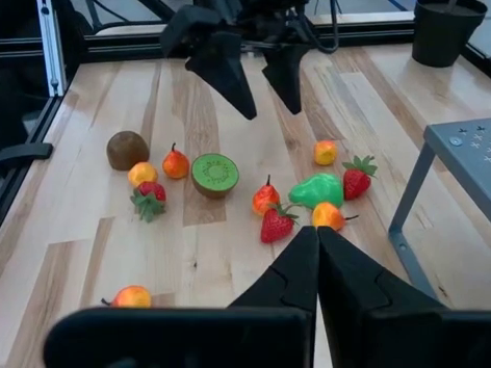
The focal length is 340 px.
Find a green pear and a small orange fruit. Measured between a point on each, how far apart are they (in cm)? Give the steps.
Green pear: at (320, 189), depth ≈ 37.4 cm
Small orange fruit: at (143, 174), depth ≈ 37.3 cm
Difference in the image plane ≈ 19.8 cm
Depth difference = 37.4 - 37.3 = 0.1 cm
Straight-line distance = √(difference in the image plane² + depth difference²) = √(19.8² + 0.1²) = 19.8 cm
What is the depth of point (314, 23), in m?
0.731
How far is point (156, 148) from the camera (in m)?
0.444
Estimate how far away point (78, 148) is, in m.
0.441
